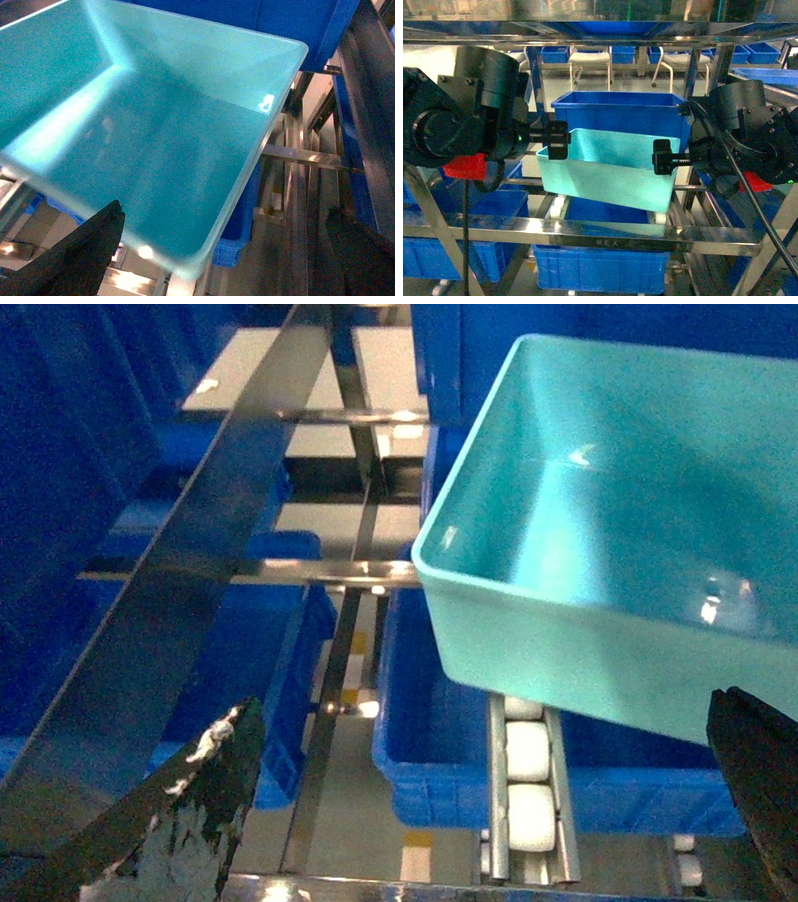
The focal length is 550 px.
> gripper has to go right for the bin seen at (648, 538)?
Yes.
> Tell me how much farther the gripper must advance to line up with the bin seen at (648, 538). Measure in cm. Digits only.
26.7
